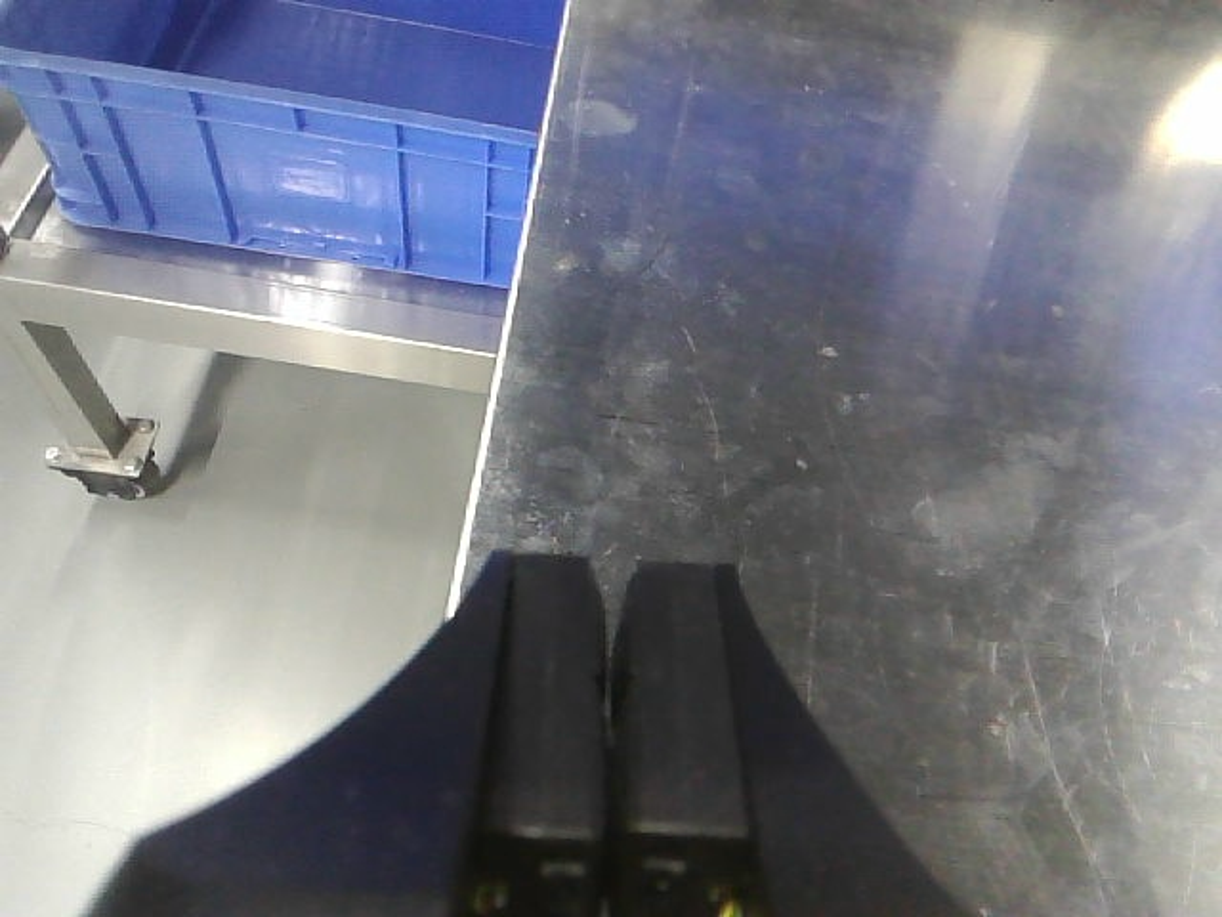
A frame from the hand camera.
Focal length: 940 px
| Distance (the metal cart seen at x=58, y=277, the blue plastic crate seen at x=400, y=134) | 30.1 centimeters. |
